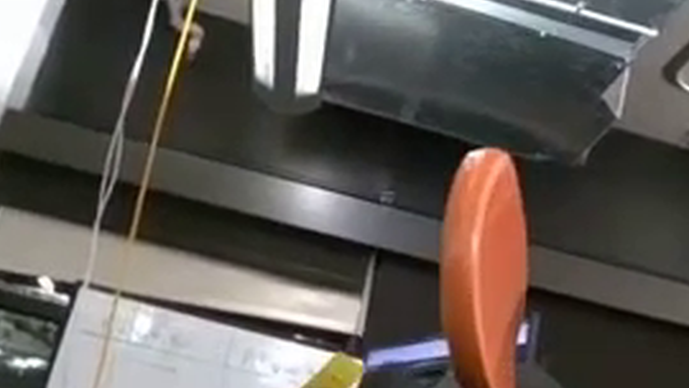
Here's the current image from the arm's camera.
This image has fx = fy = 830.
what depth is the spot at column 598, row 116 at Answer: Roughly 3.533 m from the viewpoint.
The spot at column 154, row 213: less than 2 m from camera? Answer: no
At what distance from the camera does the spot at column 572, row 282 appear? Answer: About 3.488 m.
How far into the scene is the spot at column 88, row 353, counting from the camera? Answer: Depth: 2.886 m.
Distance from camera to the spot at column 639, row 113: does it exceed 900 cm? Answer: no
